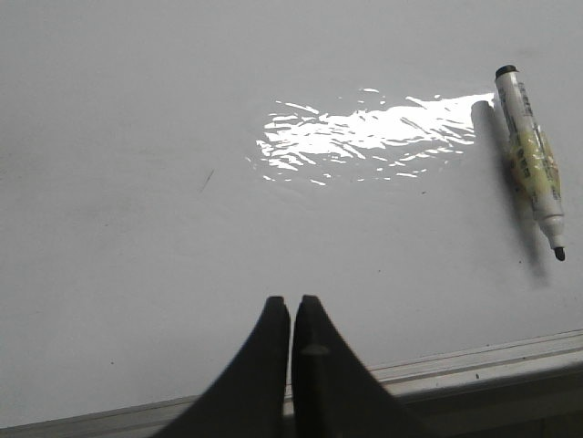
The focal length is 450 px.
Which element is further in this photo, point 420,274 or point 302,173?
point 302,173

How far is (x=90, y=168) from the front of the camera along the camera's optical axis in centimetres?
29.2

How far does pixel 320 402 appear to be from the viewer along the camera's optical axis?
0.069 m

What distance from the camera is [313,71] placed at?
0.326 metres

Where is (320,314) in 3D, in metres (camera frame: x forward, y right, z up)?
(0.102, 0.006, -0.026)

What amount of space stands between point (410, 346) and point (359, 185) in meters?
0.103

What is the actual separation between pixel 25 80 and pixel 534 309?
1.187 feet

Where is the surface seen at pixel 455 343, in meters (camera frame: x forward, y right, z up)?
(0.264, 0.096, -0.083)

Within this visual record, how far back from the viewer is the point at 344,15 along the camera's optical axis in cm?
34.4

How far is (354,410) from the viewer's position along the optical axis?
68 mm

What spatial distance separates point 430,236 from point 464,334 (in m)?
0.060

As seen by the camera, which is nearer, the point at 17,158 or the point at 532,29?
the point at 17,158

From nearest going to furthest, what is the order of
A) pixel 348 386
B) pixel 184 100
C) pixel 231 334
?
pixel 348 386
pixel 231 334
pixel 184 100

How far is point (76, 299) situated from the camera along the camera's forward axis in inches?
10.36

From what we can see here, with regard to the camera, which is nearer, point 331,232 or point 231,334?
point 231,334

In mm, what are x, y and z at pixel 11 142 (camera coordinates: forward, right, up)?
(295, -183, 38)

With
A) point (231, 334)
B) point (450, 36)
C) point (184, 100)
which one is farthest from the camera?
point (450, 36)

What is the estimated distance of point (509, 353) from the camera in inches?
10.27

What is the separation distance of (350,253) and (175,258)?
0.108 meters

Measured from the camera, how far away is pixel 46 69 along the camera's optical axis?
31.7 cm

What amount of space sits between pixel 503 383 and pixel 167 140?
0.251m

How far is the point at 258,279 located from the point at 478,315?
0.133 metres

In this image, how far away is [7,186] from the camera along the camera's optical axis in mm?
285
